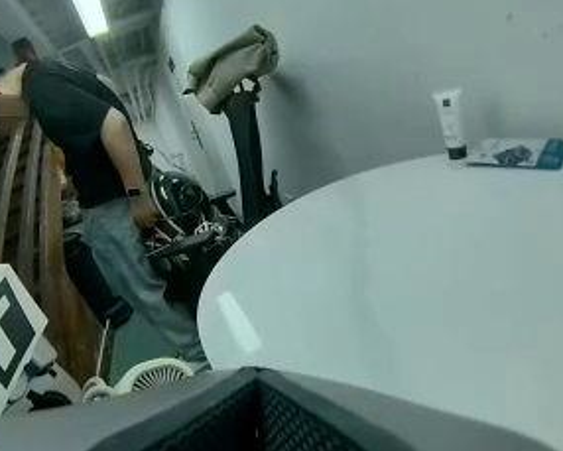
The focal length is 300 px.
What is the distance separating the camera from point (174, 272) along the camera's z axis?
1.11m

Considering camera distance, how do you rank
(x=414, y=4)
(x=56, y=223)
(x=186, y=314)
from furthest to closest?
(x=56, y=223) → (x=186, y=314) → (x=414, y=4)

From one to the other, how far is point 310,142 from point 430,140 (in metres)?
0.56

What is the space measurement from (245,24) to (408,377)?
1.36 meters

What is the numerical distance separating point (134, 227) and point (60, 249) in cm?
75.4

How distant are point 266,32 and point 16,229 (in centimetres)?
125.6

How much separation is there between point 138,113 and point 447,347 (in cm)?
466.5

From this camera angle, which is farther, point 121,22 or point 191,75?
point 121,22

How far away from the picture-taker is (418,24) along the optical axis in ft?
1.73

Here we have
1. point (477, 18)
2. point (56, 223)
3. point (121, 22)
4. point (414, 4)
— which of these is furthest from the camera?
point (121, 22)

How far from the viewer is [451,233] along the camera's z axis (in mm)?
297

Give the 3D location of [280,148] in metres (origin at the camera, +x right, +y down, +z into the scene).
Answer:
(-0.002, -0.368, 1.396)

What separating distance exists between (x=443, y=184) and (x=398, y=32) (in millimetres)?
407

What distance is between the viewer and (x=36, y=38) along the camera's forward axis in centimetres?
174.5

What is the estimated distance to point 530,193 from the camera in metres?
0.30

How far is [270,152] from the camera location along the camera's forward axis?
1.51 metres

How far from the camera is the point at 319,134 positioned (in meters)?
1.06

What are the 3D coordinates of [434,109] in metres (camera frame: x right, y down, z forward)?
(0.342, -0.257, 0.606)

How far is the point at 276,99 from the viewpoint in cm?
121.7

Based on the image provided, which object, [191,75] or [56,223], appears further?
[56,223]

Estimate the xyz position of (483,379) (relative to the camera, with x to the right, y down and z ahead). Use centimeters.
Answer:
(12.2, 9.1, 15.0)

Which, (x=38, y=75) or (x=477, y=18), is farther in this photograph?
(x=38, y=75)

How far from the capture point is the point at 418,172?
0.48 metres
